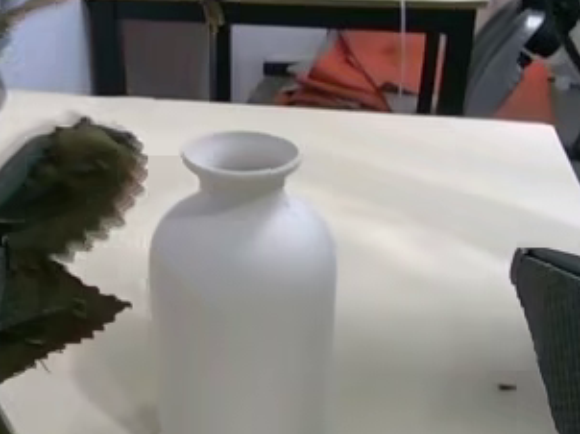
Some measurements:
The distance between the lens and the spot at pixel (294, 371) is 319 mm.
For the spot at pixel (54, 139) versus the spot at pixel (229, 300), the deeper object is the spot at pixel (229, 300).
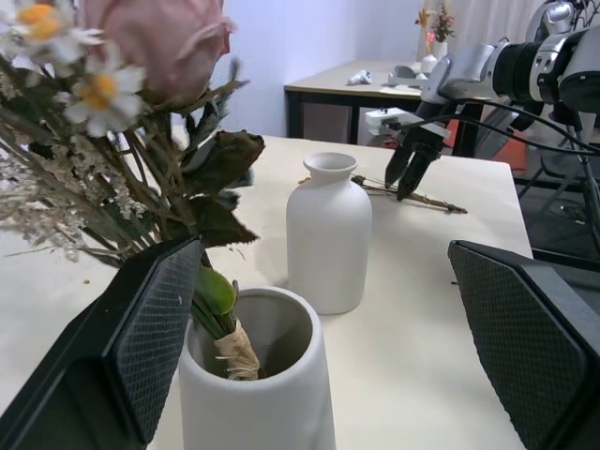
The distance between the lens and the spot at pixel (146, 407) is 66 mm.
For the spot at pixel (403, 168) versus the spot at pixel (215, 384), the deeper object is the spot at pixel (403, 168).
